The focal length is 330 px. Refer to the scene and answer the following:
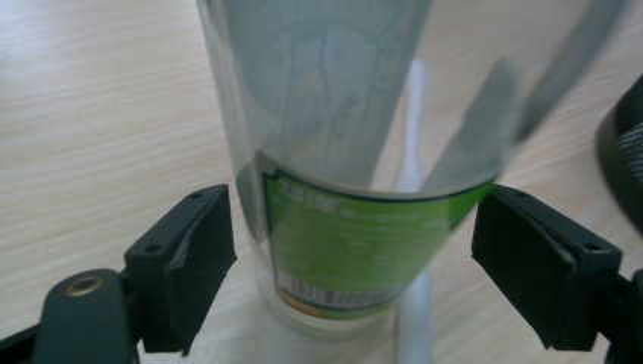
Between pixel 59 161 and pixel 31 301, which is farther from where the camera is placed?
pixel 59 161

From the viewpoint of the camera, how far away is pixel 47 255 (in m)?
0.135

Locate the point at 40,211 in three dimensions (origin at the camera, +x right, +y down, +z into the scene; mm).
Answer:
(-126, 14, 147)

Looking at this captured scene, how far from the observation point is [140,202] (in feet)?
0.504

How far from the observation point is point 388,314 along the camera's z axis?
0.131 m

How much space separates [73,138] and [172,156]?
5.5cm

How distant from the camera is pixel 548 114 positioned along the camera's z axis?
219 millimetres

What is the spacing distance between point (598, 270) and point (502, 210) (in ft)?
0.080

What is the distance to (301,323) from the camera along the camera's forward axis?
0.416ft

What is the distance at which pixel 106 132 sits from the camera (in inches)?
7.04

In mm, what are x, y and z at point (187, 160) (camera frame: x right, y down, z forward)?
(-69, -11, 172)

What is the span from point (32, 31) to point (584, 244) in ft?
1.076

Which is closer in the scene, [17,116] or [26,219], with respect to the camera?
[26,219]

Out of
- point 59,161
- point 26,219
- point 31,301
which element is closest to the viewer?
point 31,301

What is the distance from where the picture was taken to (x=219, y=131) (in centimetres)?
18.6

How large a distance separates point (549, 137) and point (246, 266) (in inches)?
7.83

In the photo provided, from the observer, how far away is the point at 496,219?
87 mm

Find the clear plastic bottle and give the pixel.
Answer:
[341,188]
